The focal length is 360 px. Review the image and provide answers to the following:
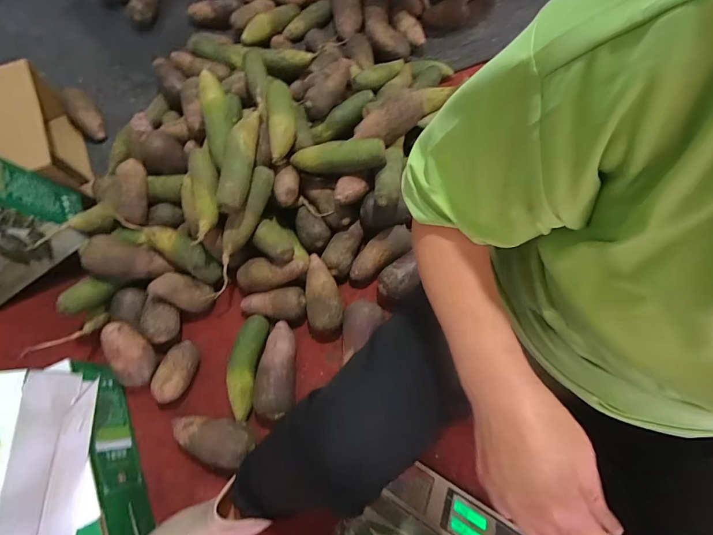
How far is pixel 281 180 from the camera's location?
0.730 m

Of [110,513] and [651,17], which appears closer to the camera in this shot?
[651,17]

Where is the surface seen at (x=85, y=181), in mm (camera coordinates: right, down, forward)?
(-680, -216, 906)

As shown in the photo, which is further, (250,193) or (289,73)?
(289,73)

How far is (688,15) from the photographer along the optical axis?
140 mm

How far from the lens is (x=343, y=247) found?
76.4 cm

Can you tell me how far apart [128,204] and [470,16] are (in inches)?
42.21

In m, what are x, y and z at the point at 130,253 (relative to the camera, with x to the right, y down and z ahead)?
(-0.464, -0.028, 0.740)

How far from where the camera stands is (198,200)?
0.686m

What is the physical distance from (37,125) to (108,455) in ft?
2.716

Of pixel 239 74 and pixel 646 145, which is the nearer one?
pixel 646 145

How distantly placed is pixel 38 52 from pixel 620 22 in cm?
151.6

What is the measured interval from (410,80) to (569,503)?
0.870m

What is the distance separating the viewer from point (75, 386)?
1.853 feet

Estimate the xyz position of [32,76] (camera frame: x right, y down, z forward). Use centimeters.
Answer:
(-79.5, -46.9, 88.6)

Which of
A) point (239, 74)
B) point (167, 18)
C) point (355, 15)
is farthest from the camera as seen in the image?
point (167, 18)

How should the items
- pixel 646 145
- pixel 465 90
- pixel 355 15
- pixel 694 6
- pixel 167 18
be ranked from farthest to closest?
pixel 167 18 → pixel 355 15 → pixel 465 90 → pixel 646 145 → pixel 694 6

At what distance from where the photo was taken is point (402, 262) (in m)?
0.743

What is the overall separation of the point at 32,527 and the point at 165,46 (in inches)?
51.19

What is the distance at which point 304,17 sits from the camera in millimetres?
1047

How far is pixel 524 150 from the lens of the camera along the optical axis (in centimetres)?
22.6

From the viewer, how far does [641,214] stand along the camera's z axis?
19.5cm

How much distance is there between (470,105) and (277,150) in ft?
1.784
